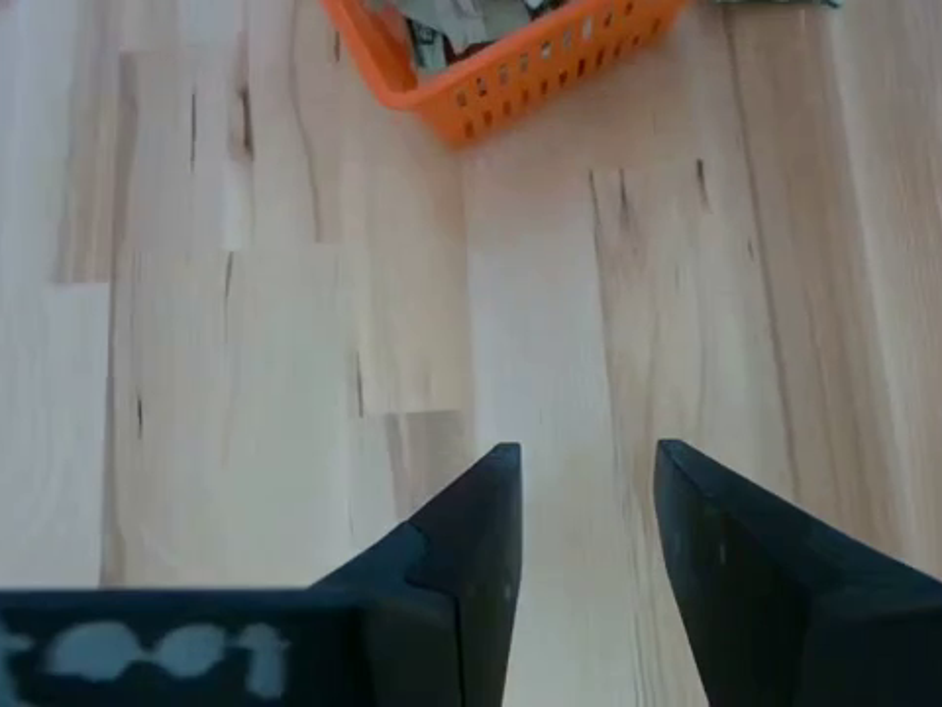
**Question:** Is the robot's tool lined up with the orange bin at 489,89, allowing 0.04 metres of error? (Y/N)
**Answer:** N.

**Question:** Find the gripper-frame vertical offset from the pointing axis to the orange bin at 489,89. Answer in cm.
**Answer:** Up: 6.7 centimetres.

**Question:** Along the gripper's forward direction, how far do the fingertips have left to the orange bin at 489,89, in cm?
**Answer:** ~10.7 centimetres.

